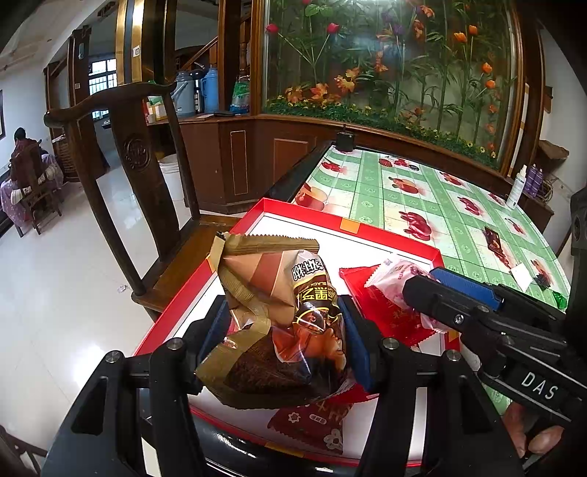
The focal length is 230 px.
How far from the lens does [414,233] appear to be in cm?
32.0

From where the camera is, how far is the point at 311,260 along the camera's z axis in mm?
109

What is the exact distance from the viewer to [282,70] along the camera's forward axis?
3.785 feet

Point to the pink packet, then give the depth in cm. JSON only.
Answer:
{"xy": [394, 275], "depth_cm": 15.2}

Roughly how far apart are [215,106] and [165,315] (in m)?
1.664

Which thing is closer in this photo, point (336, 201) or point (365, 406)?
point (365, 406)

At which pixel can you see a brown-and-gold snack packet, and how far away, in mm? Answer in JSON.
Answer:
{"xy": [273, 316], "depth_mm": 93}

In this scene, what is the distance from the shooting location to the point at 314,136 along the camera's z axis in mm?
1272

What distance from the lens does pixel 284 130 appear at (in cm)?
130.6

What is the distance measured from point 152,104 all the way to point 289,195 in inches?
73.81

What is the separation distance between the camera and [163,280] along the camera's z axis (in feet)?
1.706

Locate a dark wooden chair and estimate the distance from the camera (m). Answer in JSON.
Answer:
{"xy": [139, 158], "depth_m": 0.459}

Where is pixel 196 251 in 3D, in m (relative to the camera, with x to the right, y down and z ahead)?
(-0.244, 0.025, 0.615)

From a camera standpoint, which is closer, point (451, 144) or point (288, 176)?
point (288, 176)

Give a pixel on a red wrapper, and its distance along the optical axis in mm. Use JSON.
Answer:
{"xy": [382, 305], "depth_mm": 174}

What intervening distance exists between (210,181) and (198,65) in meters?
1.080

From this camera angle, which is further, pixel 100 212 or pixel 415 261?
pixel 100 212

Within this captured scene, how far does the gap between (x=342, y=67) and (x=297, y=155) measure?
2.125 feet

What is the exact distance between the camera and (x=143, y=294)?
18.95 inches

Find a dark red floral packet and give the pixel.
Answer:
(312, 422)

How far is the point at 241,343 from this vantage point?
0.079 m

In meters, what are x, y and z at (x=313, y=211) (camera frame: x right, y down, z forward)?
(0.039, -0.041, 0.289)
